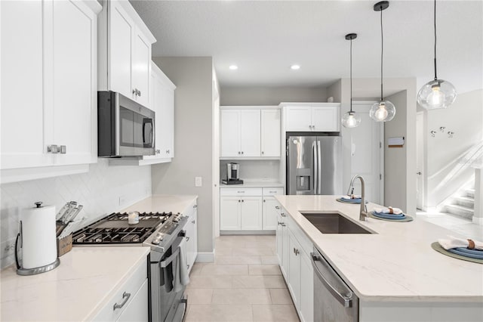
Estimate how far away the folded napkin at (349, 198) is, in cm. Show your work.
Opposite edges: (337, 199), (361, 199)
Actual size ≈ 26.0 cm
Size in the image = 361 − 337 = 24 px
Focal length ≈ 270 px
Distance = focal length × actual size ÷ size in the image = 270 × 26.0 ÷ 24 = 292.5 cm
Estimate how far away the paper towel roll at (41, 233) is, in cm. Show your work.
Opposite edges: (37, 207), (39, 267)
Actual size ≈ 26.8 cm
Size in the image = √((39 − 37)² + (267 − 207)²) = 60 px
Distance = focal length × actual size ÷ size in the image = 270 × 26.8 ÷ 60 = 120.6 cm
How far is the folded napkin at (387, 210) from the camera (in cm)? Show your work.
Opposite edges: (373, 209), (402, 210)
Actual size ≈ 23.9 cm
Size in the image = √((402 − 373)² + (210 − 209)²) = 29 px
Distance = focal length × actual size ÷ size in the image = 270 × 23.9 ÷ 29 = 222.5 cm
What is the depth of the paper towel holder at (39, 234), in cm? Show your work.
Opposite edges: (36, 201), (41, 273)
Actual size ≈ 32.5 cm
Size in the image = √((41 − 36)² + (273 − 201)²) = 72 px
Distance = focal length × actual size ÷ size in the image = 270 × 32.5 ÷ 72 = 121.9 cm
